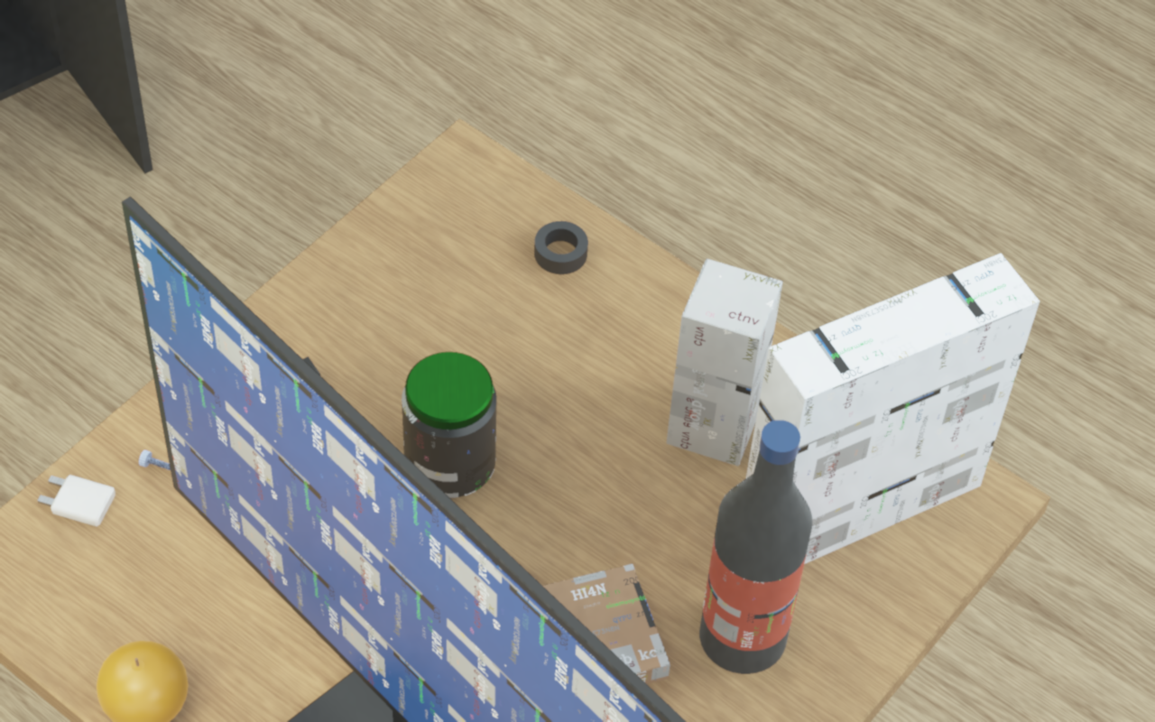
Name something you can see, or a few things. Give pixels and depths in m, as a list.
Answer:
- bottle (757, 560): 1.827 m

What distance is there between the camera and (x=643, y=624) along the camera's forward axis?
1968 millimetres

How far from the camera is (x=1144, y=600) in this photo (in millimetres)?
3084

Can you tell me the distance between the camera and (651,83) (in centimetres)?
361.8

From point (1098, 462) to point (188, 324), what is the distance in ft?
6.071

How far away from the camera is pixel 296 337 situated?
216.9 cm

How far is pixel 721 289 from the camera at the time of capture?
1.978m

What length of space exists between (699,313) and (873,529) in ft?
0.870

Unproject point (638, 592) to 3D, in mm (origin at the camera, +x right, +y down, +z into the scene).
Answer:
(52, 199, 1987)

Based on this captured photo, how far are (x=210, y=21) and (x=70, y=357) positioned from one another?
2.246ft

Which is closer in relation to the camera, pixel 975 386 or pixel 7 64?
pixel 975 386

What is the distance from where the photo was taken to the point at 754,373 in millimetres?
1991

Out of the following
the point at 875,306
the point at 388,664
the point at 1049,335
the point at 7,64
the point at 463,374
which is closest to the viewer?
the point at 388,664

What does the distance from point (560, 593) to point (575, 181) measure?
1.578 m

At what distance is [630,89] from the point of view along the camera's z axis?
3.608m

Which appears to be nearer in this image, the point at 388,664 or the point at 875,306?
the point at 388,664

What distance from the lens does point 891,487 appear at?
2009mm

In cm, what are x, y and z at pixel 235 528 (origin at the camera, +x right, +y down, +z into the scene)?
(-27.6, 13.5, 186.2)
